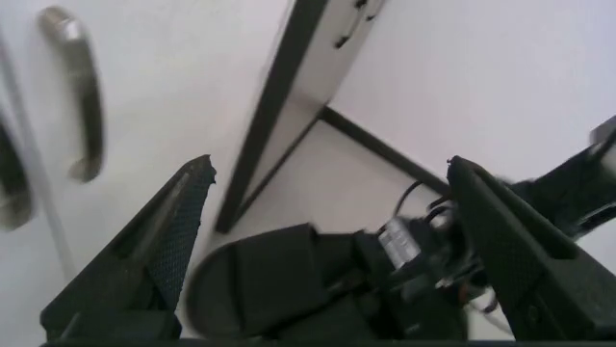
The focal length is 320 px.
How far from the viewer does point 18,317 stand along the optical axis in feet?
0.69

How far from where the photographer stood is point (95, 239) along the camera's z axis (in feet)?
0.88

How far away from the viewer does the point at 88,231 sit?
26.4cm

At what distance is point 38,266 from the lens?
0.23 m

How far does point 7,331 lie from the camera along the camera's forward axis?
200 mm

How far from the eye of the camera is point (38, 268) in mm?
229

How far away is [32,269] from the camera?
0.23 metres
